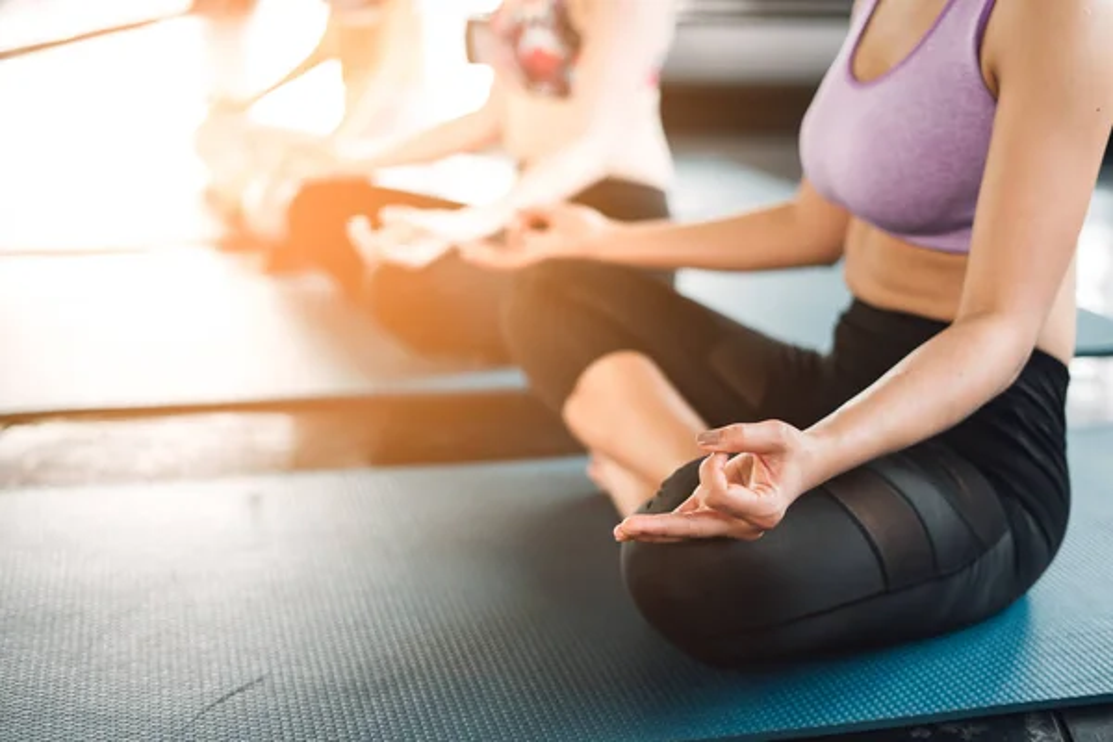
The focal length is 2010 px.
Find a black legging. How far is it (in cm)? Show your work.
Pixel: (841, 529)
Endpoints: (507, 329), (1036, 579)
Span in the image = √((1036 - 507)² + (579 - 329)²) = 585 px
Actual span ≈ 54.0 cm
Distance from the camera = focal length × actual span / span in the image = 2010 × 54.0 / 585 = 185.5 cm
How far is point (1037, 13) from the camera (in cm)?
168.6
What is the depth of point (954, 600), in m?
1.87
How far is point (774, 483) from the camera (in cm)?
164.2
